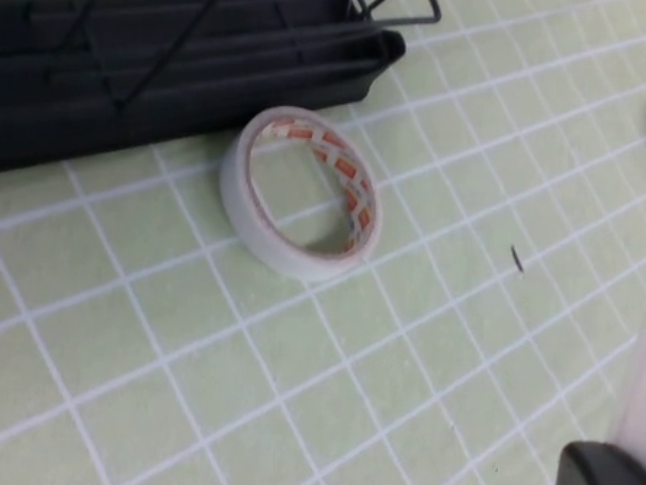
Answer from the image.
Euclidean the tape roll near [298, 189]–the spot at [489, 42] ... 0.247 meters.
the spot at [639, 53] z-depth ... 0.788 meters.
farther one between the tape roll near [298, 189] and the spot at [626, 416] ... The tape roll near [298, 189].
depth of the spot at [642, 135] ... 0.731 meters.
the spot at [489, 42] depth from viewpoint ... 0.650 meters.
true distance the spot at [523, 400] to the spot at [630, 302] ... 0.155 meters.
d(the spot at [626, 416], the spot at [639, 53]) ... 0.745 meters.
